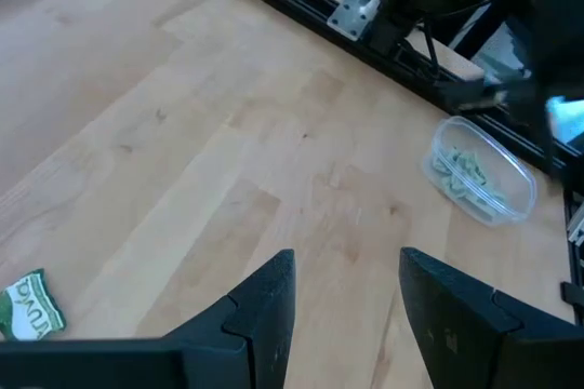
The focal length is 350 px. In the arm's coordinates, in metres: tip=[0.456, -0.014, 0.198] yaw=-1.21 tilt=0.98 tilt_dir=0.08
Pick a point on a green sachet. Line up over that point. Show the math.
Green sachet: at (27, 318)
Spot straight below the gripper: (226, 355)
Gap right in the image: about -0.132 m
Gap up in the image: about 0.013 m
Image right, in the arm's axes = (cos(yaw), sin(yaw)) = (cos(-1.21), sin(-1.21)) = (0.353, -0.936)
Image up, in the arm's axes = (-sin(yaw), cos(yaw)) = (0.936, 0.353)
Move = gap right * image right + gap up * image up = -0.132 * (0.353, -0.936) + 0.013 * (0.936, 0.353) = (-0.034, 0.128) m
New position = tip + move = (0.456, -0.014) + (-0.034, 0.128) = (0.422, 0.114) m
Length of the move = sqrt((-0.034)^2 + 0.128^2) = 0.132 m
Already lined up (within 0.02 m)? 0.132 >= 0.02, so no
